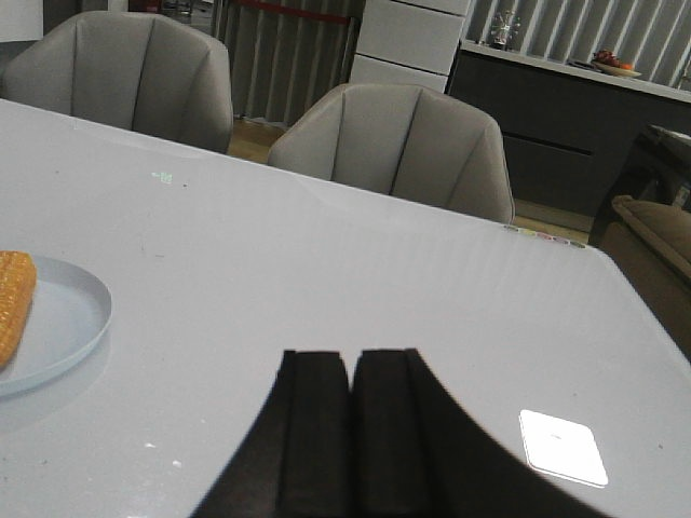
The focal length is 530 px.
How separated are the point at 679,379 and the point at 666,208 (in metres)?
1.174

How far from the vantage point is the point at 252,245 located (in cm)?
64.9

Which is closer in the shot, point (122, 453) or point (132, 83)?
point (122, 453)

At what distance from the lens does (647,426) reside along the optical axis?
495mm

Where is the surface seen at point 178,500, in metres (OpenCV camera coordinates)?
(-0.100, 0.155, 0.328)

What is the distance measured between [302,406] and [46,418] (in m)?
0.345

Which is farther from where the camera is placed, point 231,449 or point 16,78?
point 16,78

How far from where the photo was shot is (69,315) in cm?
46.1

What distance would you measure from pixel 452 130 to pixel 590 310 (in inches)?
18.69

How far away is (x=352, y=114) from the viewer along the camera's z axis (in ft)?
3.453

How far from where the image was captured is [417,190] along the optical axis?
1056mm

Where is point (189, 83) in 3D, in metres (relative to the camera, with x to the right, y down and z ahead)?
(-0.329, -0.351, 1.152)

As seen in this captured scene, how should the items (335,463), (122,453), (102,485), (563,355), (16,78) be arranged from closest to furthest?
(335,463) → (102,485) → (122,453) → (563,355) → (16,78)

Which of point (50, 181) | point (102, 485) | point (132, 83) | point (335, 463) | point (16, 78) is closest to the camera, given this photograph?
point (335, 463)

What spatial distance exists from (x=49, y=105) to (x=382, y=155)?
71.6 cm

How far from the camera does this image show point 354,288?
60.7 centimetres

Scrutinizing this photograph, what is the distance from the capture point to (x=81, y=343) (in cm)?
43.2

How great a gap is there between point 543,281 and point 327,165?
48.7 cm

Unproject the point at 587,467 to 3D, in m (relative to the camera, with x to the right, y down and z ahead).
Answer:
(0.197, 0.177, 0.430)

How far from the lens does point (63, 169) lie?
2.394 feet

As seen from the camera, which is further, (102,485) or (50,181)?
(50,181)

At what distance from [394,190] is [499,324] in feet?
1.699

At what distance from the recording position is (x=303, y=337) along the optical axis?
50.4 cm
